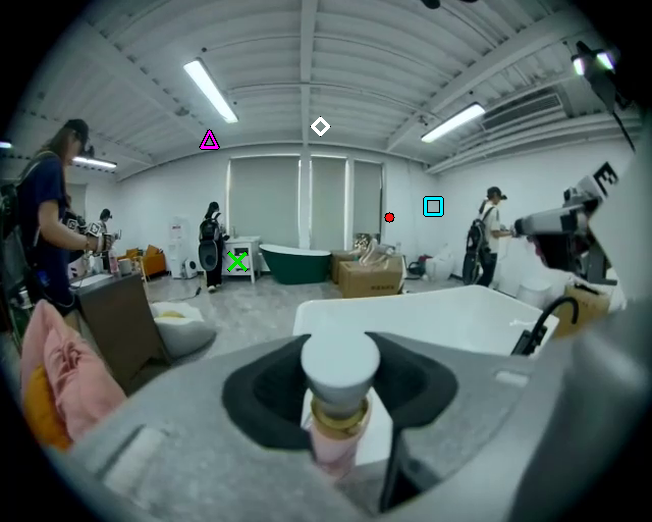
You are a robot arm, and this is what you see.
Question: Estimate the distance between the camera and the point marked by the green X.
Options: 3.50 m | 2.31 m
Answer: 2.31 m

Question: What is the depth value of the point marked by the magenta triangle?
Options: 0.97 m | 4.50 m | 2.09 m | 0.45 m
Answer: 2.09 m

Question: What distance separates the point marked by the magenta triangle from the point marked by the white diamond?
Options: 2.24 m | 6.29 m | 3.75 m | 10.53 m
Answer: 2.24 m

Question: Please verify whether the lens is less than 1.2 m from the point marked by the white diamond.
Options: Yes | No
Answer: No

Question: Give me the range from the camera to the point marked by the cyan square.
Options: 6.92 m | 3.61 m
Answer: 3.61 m

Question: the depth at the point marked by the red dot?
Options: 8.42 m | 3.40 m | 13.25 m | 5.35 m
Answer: 3.40 m

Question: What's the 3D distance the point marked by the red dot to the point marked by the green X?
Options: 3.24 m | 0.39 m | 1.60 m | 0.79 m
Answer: 3.24 m

